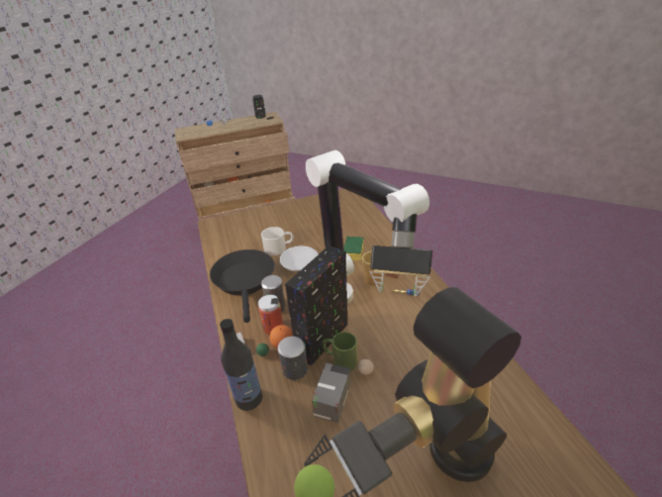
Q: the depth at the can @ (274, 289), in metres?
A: 1.27
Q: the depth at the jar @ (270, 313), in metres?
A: 1.20
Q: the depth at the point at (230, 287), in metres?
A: 1.45
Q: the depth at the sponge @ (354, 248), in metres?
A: 1.55
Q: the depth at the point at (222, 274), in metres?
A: 1.51
